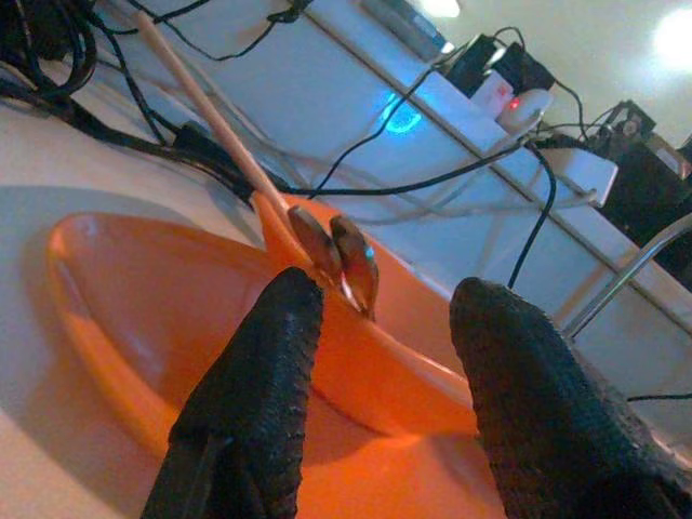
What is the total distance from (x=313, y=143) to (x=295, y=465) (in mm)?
487

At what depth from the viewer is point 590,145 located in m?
0.559

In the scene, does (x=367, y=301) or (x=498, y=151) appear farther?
(x=498, y=151)

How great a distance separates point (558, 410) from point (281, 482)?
40 mm

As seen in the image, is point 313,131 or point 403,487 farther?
point 313,131

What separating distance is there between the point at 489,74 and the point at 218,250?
0.474m

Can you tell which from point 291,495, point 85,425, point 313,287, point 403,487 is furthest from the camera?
point 403,487

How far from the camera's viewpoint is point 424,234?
0.575 m

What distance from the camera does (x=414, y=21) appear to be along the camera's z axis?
44.3 centimetres

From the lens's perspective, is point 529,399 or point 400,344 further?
point 400,344

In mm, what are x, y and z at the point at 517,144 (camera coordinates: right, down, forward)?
(194, -142, 515)

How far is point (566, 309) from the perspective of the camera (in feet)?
2.055

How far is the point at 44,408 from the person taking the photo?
0.120 m

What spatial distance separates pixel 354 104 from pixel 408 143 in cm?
8.0

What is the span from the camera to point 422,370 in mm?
151

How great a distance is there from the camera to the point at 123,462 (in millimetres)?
121

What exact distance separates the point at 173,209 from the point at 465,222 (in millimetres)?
384

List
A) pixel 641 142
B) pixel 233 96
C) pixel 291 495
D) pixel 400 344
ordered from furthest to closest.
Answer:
pixel 641 142 > pixel 233 96 > pixel 400 344 > pixel 291 495

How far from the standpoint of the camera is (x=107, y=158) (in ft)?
1.014

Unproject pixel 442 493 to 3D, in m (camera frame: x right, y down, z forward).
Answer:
(0.041, 0.106, 0.202)

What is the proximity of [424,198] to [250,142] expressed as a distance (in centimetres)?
22.5

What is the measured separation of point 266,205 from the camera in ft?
0.568

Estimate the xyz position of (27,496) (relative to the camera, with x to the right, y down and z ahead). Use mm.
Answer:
(-75, 53, 100)
